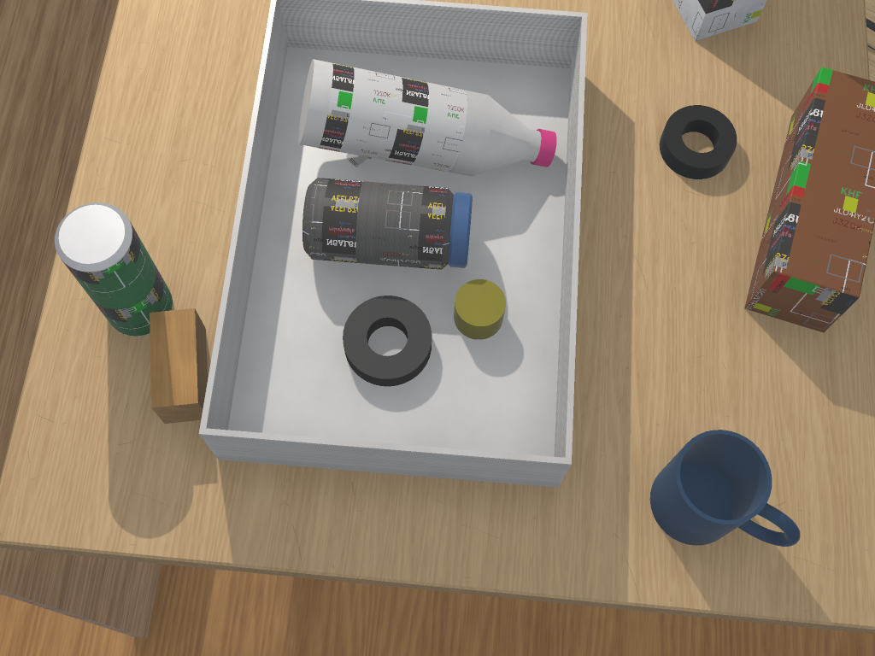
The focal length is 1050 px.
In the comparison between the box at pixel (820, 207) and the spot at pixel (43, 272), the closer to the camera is the box at pixel (820, 207).
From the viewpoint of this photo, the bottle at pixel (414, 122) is 81.9 centimetres away.
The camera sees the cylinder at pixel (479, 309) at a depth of 81.3 centimetres.
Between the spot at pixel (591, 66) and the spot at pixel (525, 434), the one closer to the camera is the spot at pixel (525, 434).
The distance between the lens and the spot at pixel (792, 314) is 83.4 centimetres.
